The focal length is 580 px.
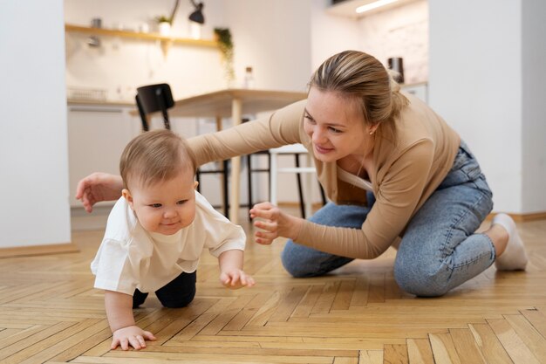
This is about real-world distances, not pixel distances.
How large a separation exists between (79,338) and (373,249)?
0.83m

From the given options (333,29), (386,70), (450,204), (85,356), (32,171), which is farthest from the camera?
(333,29)

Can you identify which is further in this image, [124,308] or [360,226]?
[360,226]

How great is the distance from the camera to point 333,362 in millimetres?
1046

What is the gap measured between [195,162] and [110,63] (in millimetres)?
5602

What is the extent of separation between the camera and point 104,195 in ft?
5.09

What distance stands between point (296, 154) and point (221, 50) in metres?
3.30

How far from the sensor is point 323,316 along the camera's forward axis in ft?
4.62

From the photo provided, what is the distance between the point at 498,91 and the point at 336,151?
294 centimetres

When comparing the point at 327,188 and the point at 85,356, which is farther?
the point at 327,188

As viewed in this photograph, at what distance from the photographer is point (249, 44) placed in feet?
22.1

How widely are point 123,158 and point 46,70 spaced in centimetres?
173

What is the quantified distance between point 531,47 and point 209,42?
410cm

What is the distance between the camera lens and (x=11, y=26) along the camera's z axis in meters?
2.68

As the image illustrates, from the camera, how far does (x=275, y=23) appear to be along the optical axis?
6277 millimetres

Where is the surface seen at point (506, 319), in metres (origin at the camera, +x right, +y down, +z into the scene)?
(0.54, 0.32, 1.34)

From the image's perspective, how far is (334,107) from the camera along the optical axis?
4.42 ft

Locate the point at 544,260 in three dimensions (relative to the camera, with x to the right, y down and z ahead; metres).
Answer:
(1.03, 0.30, 2.21)

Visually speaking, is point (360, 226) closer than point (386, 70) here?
No

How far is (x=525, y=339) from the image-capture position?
118cm

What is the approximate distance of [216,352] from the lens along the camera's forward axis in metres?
1.14

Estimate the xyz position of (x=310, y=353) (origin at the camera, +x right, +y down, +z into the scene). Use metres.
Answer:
(0.07, 0.32, 1.11)

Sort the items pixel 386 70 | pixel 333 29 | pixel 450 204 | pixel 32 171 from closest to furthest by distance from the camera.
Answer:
pixel 386 70 < pixel 450 204 < pixel 32 171 < pixel 333 29
